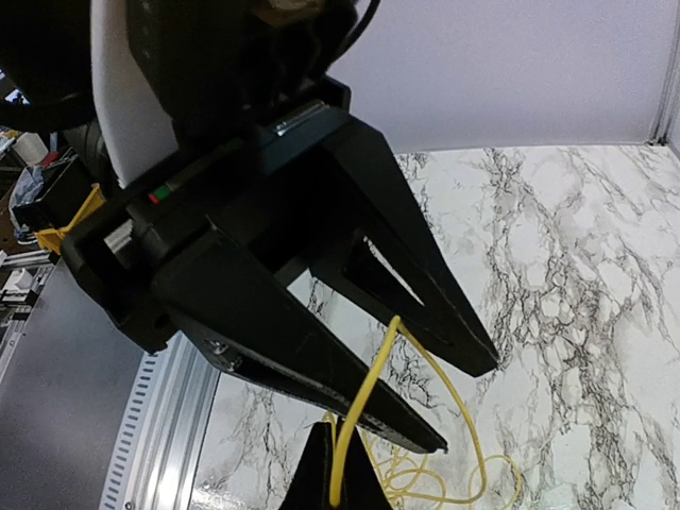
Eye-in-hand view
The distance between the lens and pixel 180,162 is 0.090 meters.
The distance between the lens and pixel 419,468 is 0.278 meters.
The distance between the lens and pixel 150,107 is 0.071 meters.
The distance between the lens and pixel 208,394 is 0.375 meters.
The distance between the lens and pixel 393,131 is 0.607 meters.
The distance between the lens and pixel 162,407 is 0.375 meters.
